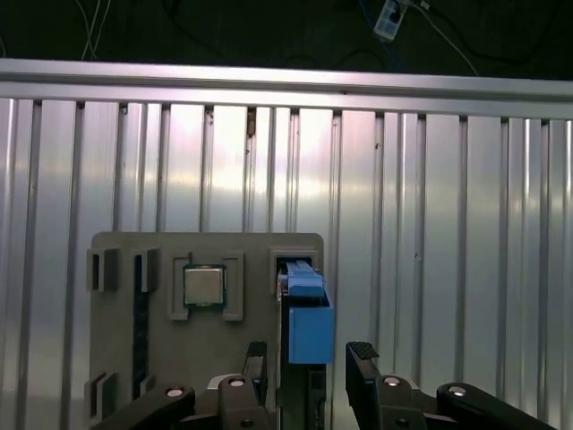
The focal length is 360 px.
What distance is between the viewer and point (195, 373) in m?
0.312

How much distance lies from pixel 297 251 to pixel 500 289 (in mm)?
195

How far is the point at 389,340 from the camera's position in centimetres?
32.5

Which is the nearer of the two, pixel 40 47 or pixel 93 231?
pixel 93 231

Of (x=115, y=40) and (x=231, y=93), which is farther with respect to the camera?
(x=115, y=40)

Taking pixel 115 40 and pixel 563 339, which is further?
pixel 115 40

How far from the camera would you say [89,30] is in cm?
116.9

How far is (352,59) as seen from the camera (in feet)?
3.831

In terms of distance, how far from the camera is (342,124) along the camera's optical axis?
13.06 inches

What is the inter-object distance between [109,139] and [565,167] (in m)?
0.431

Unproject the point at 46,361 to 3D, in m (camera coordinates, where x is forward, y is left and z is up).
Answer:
(0.319, 0.217, -0.128)

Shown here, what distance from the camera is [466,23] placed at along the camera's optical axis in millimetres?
1181

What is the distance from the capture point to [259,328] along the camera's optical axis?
0.314 meters

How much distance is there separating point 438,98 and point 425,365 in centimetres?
25.1

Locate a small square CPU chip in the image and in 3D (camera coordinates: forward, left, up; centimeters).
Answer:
(204, 287), at (30.3, 6.9, -5.7)

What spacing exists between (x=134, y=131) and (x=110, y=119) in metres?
0.025

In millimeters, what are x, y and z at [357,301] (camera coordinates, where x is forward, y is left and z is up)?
(325, -67, -74)

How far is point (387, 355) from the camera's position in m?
0.324
